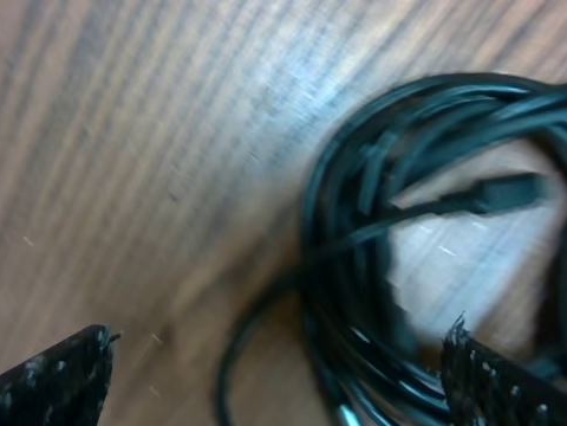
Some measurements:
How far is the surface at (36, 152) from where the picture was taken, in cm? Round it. Approx. 14 centimeters.
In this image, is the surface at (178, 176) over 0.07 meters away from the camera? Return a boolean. True
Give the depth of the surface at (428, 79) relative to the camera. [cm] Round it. Approx. 12 centimeters.
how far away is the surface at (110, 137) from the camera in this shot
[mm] Approx. 135 millimeters.
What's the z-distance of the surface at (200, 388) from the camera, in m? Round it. Approx. 0.14 meters.
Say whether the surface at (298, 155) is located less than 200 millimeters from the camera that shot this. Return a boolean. True
